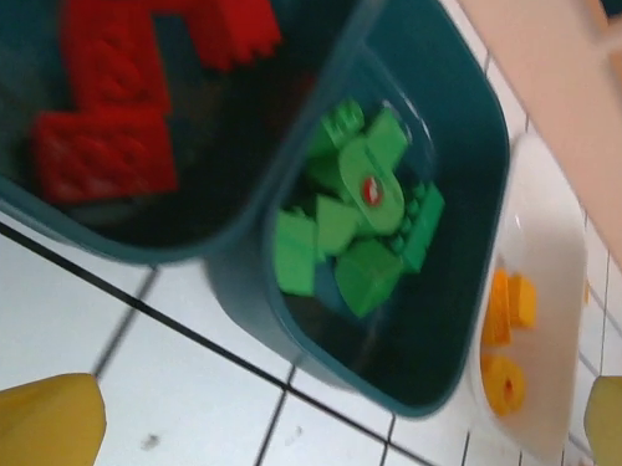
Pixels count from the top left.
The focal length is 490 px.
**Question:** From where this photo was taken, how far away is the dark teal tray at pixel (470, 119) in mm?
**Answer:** 366 mm

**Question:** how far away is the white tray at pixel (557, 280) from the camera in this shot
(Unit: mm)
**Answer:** 451 mm

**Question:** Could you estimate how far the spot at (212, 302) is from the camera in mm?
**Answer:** 252 mm

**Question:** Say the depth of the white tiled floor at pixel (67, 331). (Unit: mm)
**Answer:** 205 mm

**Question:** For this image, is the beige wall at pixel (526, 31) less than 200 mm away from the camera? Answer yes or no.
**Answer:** No

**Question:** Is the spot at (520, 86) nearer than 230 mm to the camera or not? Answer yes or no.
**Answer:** No

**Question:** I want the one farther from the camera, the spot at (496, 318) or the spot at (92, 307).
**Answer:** The spot at (496, 318)

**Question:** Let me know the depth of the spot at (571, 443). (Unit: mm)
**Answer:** 540 mm

